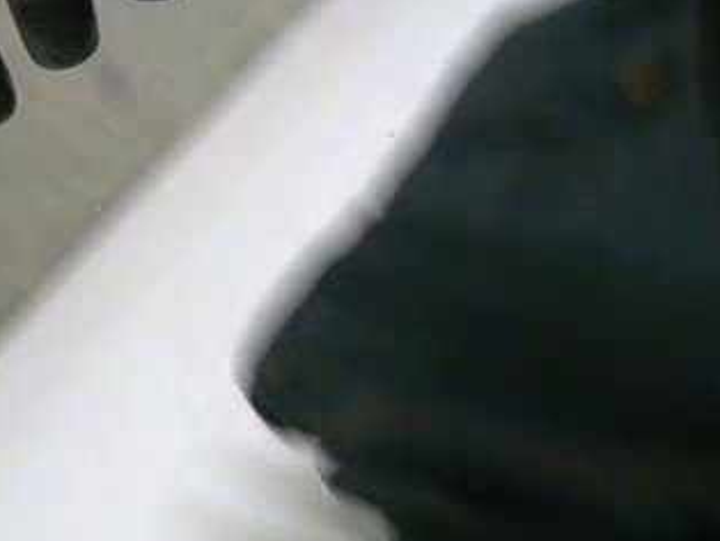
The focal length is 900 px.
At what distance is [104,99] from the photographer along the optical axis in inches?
26.53

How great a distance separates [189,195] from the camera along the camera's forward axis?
59.8 centimetres

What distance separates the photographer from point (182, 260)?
0.51 m

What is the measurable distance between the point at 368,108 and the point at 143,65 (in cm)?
25.7

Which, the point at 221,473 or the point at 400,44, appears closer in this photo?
the point at 221,473

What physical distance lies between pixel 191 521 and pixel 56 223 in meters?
0.40

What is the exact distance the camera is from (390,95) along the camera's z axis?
1.648 ft

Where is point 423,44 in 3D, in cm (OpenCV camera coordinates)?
(3.6, -13.0, 53.1)

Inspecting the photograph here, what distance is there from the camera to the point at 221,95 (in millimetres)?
734

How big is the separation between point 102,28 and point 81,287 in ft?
0.67

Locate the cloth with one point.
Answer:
(597, 296)

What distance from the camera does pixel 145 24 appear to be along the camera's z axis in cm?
69.2

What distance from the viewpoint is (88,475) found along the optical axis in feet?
1.26

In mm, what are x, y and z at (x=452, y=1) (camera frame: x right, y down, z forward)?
(55, -162, 555)

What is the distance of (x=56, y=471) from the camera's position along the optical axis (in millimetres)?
409

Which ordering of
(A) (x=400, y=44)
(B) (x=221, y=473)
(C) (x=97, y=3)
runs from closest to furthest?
(B) (x=221, y=473), (A) (x=400, y=44), (C) (x=97, y=3)

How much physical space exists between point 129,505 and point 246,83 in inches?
17.52
